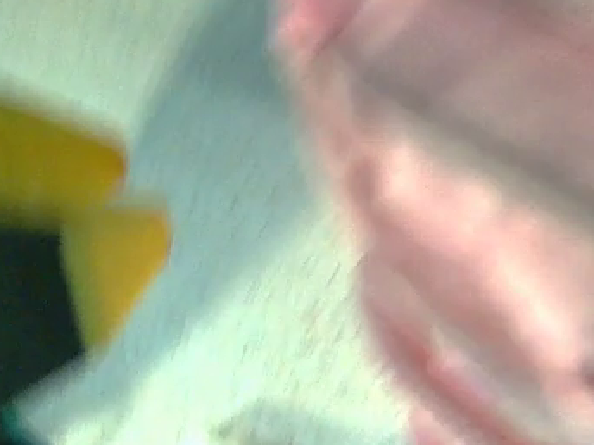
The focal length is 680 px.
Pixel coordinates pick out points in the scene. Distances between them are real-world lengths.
What's the straight distance from the point at (121,166) over to the point at (454,52)? Roughly is fine. Answer in a sentence. Answer: My estimate is 12 cm.
Is the point at (168,276) nearer the camera than the point at (451,118), or is it the reverse? Tell me briefly. Answer: the point at (451,118)
How far into the scene is the point at (529,383), counting from the camera? Roughly is fine. Tell me briefly. Answer: Roughly 16 cm from the viewpoint.
Estimate the distance that separates the point at (168,276) and the point at (451,118). Roughly is fine. Tell me briefly. Answer: Roughly 24 cm in a straight line.
Let me know the depth of the point at (454,52). Roughly is fine. Tell me briefly. Answer: 16 cm.
